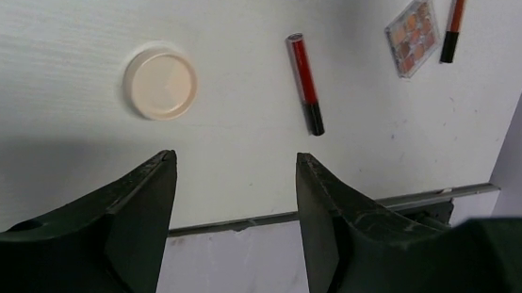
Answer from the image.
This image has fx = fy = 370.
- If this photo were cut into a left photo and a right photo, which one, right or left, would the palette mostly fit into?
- right
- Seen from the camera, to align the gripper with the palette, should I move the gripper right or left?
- right
